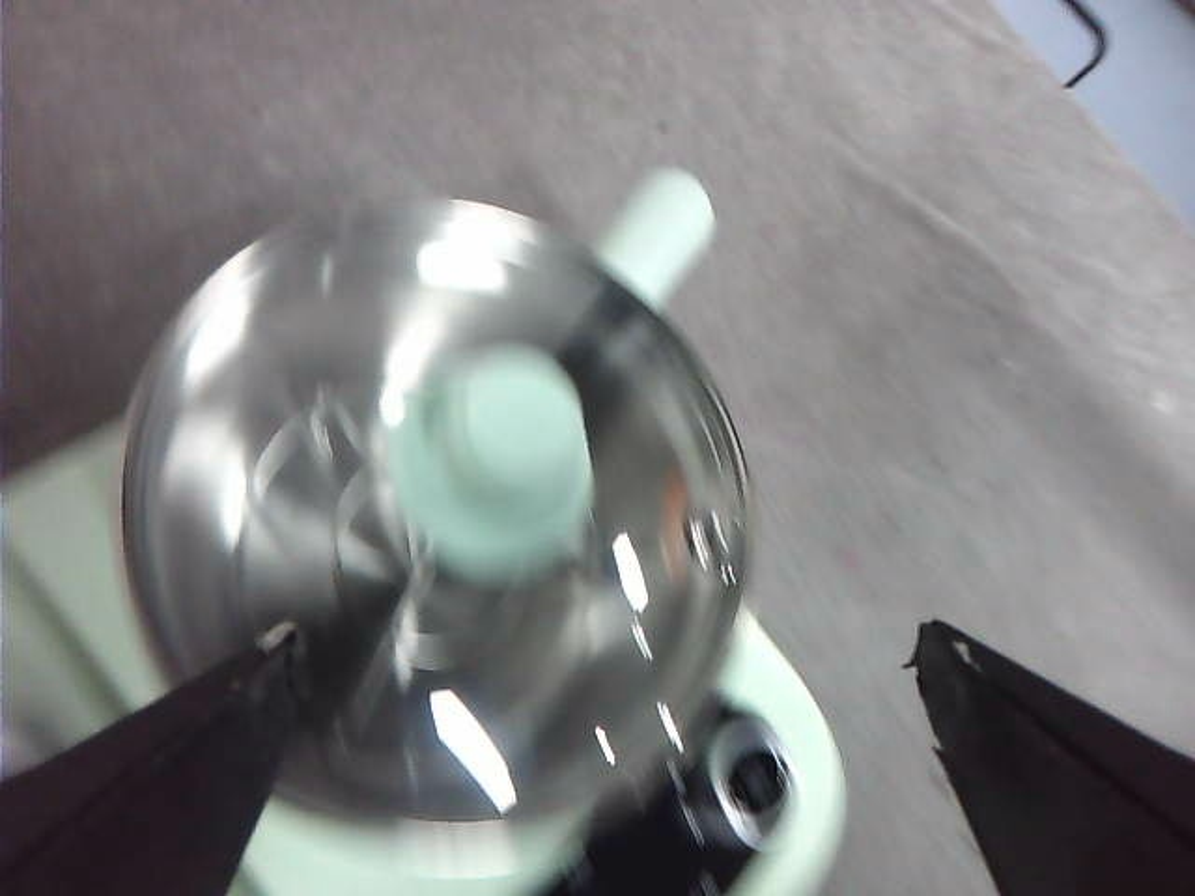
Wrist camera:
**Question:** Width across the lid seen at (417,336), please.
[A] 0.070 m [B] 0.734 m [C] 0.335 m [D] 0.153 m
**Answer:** D

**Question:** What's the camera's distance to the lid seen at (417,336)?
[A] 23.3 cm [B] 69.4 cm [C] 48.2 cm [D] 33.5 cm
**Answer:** A

